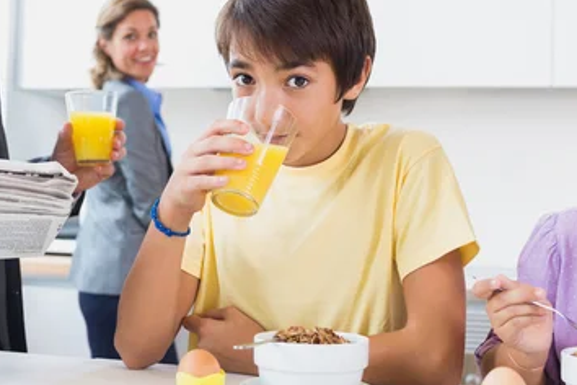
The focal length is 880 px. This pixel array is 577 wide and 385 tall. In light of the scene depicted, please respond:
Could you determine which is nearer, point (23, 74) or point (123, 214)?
point (123, 214)

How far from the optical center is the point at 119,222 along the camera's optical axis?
2754 millimetres

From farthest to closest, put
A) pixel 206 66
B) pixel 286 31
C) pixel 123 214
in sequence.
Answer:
pixel 206 66 > pixel 123 214 > pixel 286 31

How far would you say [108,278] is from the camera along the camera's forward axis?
2.73m

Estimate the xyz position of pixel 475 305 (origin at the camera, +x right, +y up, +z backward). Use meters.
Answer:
(0.60, -0.36, -2.81)

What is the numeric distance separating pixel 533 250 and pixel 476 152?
2140mm

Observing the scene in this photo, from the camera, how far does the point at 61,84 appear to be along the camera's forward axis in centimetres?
361

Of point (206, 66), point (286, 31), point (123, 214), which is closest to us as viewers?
point (286, 31)

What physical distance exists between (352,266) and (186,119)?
2493mm

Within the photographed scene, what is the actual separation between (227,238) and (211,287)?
9 centimetres

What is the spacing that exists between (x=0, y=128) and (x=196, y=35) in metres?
1.78

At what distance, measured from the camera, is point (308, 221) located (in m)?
1.42

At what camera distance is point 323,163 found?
56.0 inches

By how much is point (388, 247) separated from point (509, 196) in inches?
87.0

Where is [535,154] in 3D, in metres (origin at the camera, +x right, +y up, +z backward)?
(0.97, 0.15, -3.44)

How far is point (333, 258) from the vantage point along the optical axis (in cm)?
139

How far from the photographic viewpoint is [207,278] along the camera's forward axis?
1.45 meters

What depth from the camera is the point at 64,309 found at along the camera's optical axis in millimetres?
3306

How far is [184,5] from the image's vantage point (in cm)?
345

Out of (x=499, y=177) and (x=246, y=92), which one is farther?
(x=499, y=177)

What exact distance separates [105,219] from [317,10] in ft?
5.41

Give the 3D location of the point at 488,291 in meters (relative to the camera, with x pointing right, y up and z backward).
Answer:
(0.24, -0.12, -1.03)
